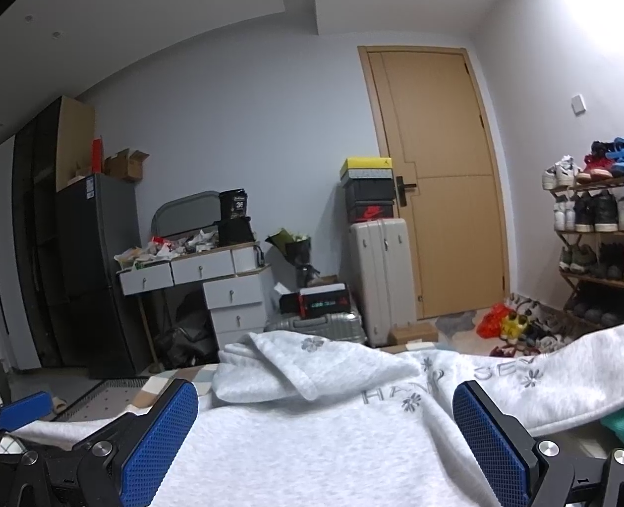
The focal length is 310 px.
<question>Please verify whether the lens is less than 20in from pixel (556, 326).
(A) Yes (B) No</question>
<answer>B</answer>
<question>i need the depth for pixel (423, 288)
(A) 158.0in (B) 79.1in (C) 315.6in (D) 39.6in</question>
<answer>B</answer>
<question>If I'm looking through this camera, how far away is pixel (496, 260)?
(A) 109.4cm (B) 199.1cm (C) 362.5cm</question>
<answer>B</answer>
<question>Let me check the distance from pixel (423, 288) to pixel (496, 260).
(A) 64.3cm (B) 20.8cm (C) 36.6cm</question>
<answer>A</answer>
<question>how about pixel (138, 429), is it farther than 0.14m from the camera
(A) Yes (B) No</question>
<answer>B</answer>
